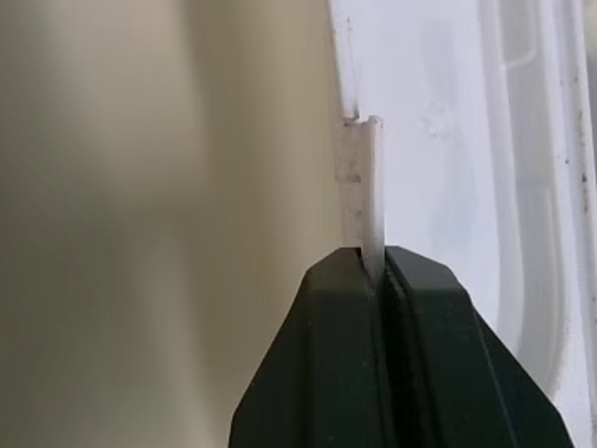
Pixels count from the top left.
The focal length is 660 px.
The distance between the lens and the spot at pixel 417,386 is sixty-seven millimetres.
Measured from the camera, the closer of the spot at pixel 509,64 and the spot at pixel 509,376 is the spot at pixel 509,376.
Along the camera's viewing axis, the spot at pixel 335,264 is eighty-eight millimetres out.
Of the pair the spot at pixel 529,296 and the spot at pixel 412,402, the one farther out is the spot at pixel 529,296.
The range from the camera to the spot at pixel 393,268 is eighty-five millimetres.
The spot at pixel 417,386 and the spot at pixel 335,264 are twenty-five millimetres apart.
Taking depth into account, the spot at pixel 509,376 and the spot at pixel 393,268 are twenty-one millimetres apart.
